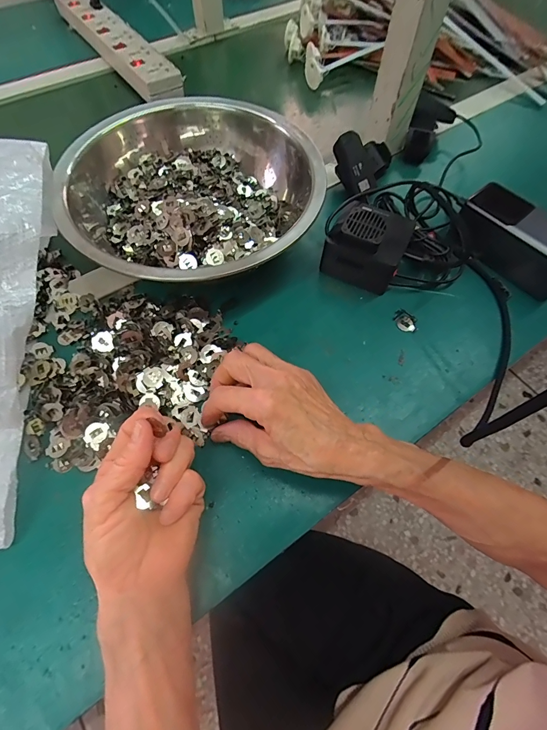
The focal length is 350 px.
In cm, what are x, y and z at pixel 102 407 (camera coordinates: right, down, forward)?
(-14.4, 3.6, 29.4)

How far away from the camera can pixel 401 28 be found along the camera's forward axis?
1.215ft

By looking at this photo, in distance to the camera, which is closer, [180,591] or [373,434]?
[180,591]

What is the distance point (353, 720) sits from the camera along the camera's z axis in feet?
0.97

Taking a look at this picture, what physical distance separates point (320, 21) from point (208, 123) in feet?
1.23

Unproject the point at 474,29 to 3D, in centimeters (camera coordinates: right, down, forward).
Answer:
(35.9, -59.9, 62.2)

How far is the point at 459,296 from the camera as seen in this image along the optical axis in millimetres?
378

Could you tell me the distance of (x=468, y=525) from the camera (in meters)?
0.28

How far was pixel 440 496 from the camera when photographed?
0.849 ft

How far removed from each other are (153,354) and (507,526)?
32.5cm

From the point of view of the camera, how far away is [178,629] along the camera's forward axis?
0.22 meters

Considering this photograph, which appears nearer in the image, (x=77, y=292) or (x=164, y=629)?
(x=164, y=629)

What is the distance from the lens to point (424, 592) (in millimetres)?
405

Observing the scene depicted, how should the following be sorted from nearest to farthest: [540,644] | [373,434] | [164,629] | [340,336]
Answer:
[164,629] < [373,434] < [340,336] < [540,644]

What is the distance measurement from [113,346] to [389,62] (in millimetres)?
443

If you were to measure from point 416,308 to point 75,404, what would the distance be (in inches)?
13.38

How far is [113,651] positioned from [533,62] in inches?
38.05

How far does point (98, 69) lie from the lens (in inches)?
22.97

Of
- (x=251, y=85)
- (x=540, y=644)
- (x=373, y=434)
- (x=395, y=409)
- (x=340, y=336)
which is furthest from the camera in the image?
(x=540, y=644)

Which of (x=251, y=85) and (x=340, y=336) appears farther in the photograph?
(x=251, y=85)

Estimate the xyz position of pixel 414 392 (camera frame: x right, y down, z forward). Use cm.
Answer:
(13.1, 2.5, 32.5)

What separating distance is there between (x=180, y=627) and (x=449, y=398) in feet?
0.91

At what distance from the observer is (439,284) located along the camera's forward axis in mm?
377
